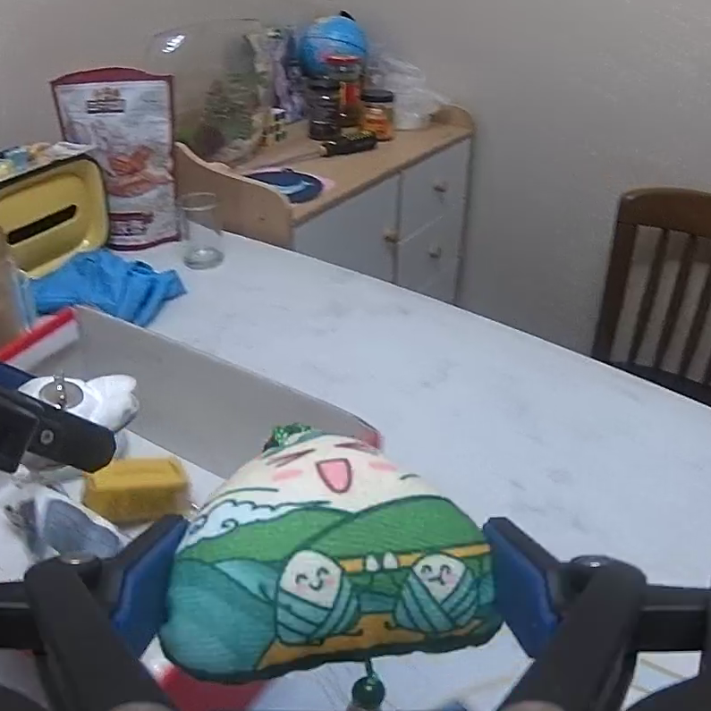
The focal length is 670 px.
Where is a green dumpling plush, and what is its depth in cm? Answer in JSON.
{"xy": [321, 555], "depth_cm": 11.6}
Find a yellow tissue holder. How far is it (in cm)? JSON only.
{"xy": [132, 487], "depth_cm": 43.8}
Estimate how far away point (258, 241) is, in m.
0.842
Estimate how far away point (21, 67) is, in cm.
76.3
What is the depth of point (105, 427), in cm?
24.4
